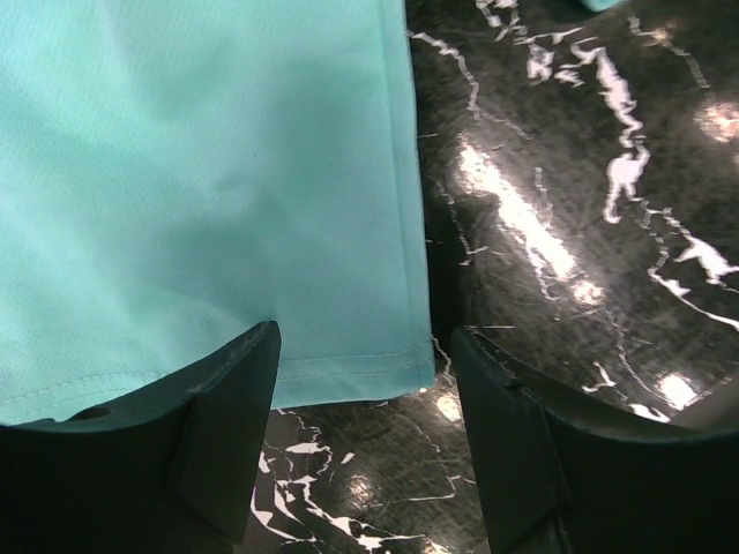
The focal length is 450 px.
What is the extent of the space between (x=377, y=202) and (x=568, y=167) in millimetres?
59

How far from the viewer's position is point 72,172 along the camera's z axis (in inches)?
5.03

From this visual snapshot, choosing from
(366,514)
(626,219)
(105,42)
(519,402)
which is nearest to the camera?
(519,402)

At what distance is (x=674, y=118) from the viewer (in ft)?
0.426

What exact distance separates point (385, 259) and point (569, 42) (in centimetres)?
8.2

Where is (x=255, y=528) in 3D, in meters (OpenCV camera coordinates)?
(-0.047, 0.100, 0.181)

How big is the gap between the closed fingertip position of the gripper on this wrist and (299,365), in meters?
0.026

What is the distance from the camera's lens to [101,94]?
4.71 inches

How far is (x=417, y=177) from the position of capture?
13.5 cm

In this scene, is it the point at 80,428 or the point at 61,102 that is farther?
the point at 61,102

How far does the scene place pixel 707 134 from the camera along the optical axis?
130mm

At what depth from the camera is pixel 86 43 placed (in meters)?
0.115

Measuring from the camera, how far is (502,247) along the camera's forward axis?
0.144 metres

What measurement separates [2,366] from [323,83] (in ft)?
0.454

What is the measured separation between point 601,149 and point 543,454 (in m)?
0.098

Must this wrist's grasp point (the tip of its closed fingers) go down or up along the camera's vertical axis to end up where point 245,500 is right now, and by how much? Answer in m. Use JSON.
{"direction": "down", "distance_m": 0.037}

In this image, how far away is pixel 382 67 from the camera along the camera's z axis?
0.399 feet

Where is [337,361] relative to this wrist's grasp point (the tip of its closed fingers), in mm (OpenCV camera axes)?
(-9, 8, 4)

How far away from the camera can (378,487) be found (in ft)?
0.562

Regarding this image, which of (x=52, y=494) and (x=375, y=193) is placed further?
(x=375, y=193)

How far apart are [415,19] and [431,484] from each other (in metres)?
0.158

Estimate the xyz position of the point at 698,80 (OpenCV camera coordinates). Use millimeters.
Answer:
(93, -57, 127)

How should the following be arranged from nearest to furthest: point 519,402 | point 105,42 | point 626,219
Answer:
point 519,402 → point 105,42 → point 626,219

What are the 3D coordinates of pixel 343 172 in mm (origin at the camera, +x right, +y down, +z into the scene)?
(-8, -32, 133)

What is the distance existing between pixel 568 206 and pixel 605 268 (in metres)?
0.024

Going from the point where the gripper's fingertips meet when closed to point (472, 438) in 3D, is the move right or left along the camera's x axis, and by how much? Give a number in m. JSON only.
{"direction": "right", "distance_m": 0.031}

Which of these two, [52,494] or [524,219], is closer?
[52,494]
